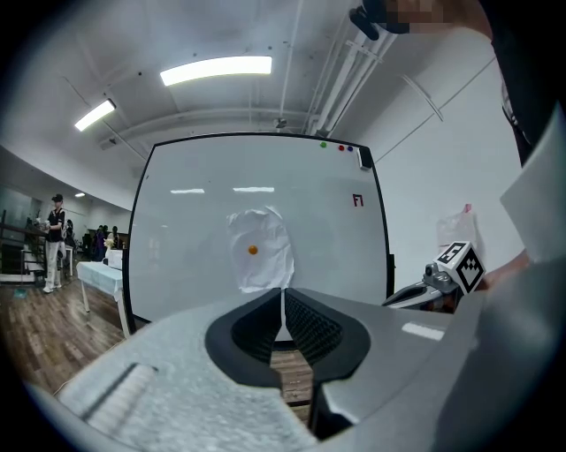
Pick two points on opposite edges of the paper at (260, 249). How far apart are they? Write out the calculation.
Real span: about 20.8 cm
Edge pixels: (232, 255), (289, 244)
Span in pixels = sqrt((289 - 232)^2 + (255 - 244)^2) = 58 px
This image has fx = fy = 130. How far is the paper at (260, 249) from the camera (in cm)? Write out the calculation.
Distance = focal length * real span / span in pixels = 130 * 20.8 / 58 = 46.6 cm
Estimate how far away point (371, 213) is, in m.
0.545
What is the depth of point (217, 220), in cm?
47.5
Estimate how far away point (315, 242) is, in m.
0.493
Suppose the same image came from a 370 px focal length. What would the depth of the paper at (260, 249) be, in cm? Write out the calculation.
Distance = focal length * real span / span in pixels = 370 * 20.8 / 58 = 132.7 cm
